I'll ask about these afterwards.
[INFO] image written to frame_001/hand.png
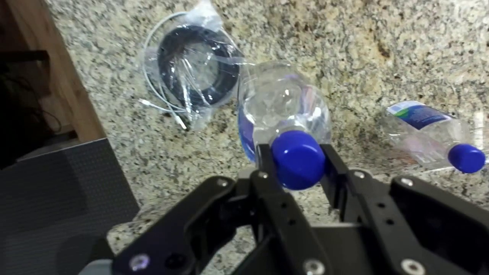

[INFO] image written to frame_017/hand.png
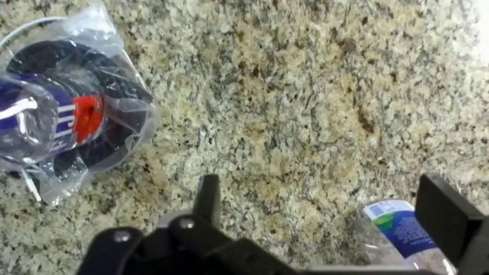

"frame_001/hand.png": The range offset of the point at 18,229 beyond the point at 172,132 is 110.9 centimetres.
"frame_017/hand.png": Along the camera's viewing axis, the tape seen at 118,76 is 35.0 centimetres out.
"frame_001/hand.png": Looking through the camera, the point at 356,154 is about 49.8 centimetres away.
